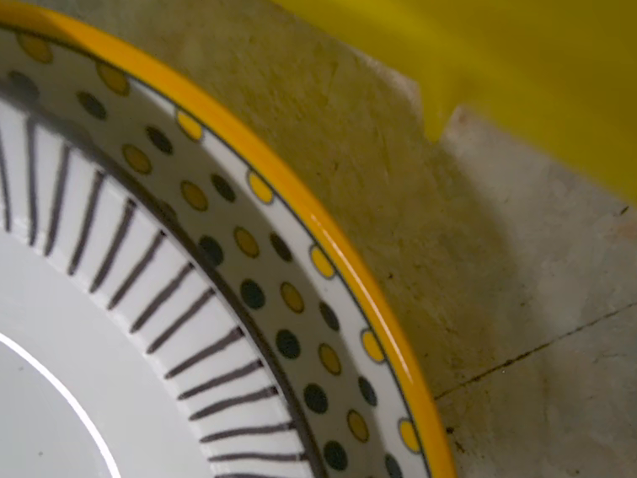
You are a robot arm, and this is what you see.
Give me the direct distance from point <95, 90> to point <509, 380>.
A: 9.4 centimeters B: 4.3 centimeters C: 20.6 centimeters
A: 9.4 centimeters
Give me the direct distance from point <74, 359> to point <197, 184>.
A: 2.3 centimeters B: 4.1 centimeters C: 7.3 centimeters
B: 4.1 centimeters
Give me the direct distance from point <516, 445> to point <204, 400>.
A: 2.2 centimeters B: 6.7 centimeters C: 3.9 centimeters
B: 6.7 centimeters
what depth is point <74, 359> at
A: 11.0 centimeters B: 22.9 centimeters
A: 11.0 centimeters
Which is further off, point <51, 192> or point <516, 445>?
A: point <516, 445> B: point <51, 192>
A: point <516, 445>
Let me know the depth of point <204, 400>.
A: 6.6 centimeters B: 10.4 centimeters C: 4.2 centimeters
B: 10.4 centimeters
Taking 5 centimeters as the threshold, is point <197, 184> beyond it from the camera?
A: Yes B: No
A: Yes
